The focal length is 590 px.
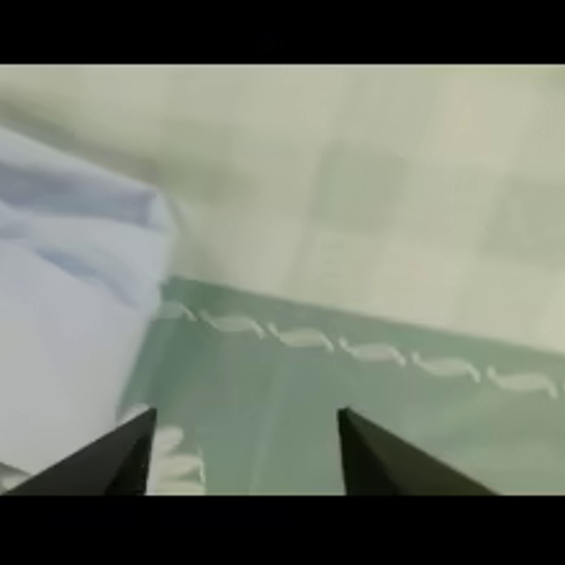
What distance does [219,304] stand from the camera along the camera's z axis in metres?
0.294

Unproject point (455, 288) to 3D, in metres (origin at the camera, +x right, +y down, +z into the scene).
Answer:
(0.080, 0.003, 0.279)

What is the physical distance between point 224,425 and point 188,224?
0.110m

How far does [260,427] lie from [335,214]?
12.0 cm

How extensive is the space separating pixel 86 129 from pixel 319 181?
0.372 ft

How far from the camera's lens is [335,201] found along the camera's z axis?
0.275m

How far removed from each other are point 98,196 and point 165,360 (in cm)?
9.1

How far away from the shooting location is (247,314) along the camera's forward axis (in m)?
0.294

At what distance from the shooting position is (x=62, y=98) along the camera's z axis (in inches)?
10.87

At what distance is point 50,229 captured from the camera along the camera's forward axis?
0.961 ft

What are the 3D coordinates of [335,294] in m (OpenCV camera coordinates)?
(0.025, 0.006, 0.286)

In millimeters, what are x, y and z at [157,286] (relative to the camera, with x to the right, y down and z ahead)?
(-63, 2, 295)

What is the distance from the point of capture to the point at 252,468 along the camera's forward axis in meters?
0.318

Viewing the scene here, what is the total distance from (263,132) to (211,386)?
0.131m

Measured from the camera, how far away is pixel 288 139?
27.1 centimetres

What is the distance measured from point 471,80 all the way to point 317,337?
0.132m

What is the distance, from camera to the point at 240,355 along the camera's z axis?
0.985 ft

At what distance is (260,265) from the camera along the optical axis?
28.7cm
